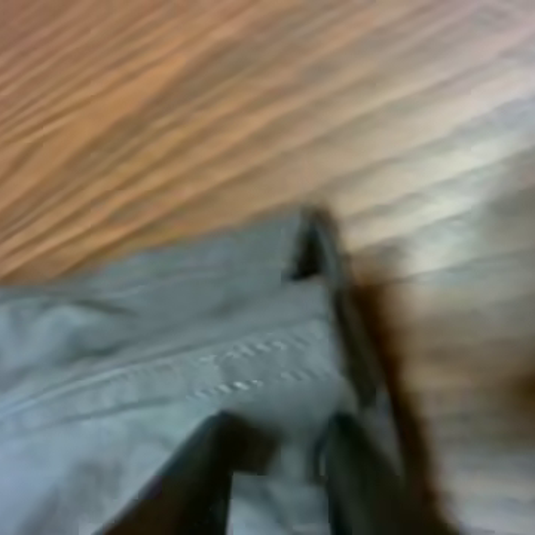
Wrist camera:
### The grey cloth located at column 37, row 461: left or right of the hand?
left

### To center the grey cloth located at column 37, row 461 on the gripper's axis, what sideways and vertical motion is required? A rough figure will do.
0.08 meters left, 0.06 meters down

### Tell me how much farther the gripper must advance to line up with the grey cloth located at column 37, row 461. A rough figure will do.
0.05 meters

